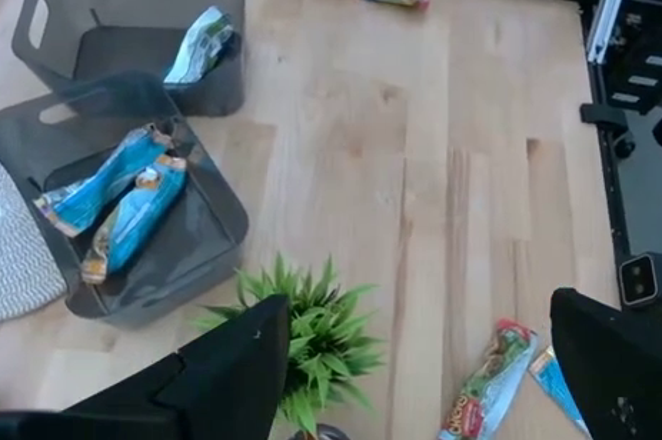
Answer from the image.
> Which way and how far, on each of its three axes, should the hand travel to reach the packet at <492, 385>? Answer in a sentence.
Go 92 mm to the right, 211 mm down and 233 mm forward.
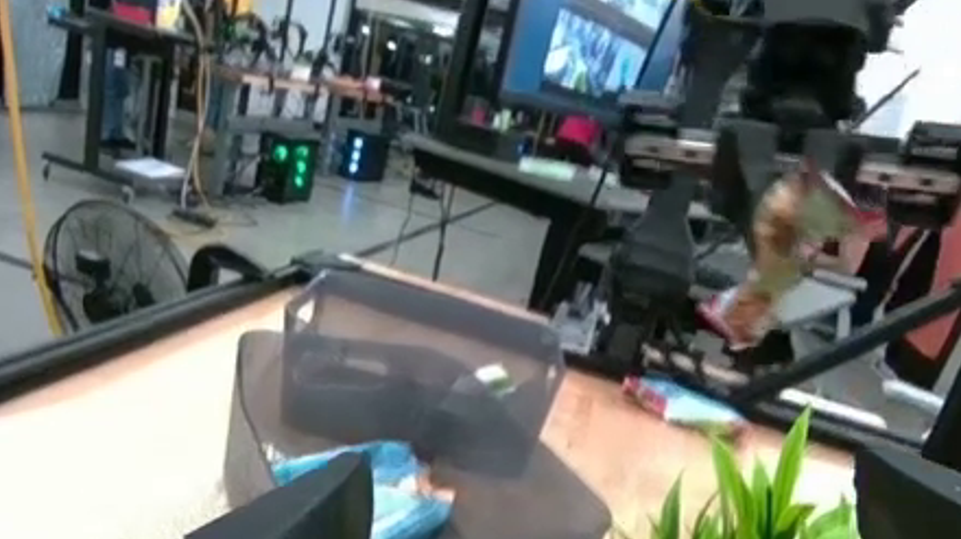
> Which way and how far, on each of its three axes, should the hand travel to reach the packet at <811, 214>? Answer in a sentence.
Go 114 mm to the right, 1 mm up and 234 mm forward.
